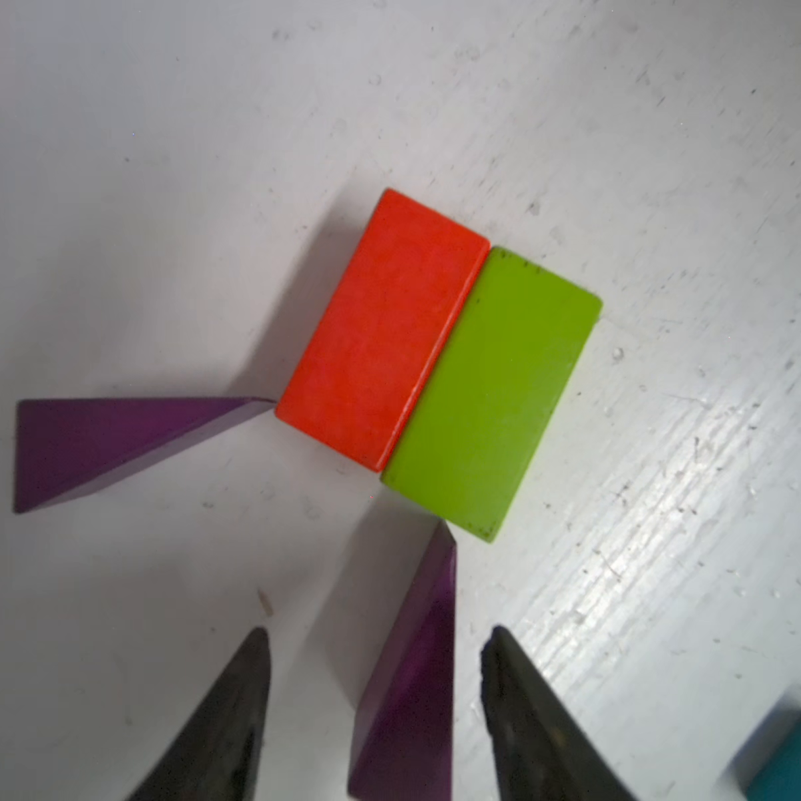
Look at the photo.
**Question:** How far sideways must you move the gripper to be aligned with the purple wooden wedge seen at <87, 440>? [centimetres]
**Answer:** 7.0 centimetres to the left to line up with the purple wooden wedge seen at <87, 440>.

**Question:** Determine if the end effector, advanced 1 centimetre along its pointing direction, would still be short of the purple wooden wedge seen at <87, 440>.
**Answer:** yes

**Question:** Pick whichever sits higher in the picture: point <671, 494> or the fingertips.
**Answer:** Point <671, 494> is higher in the picture.

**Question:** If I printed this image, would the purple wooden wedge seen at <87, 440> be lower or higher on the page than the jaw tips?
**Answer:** In the image, the purple wooden wedge seen at <87, 440> appears higher than the jaw tips.

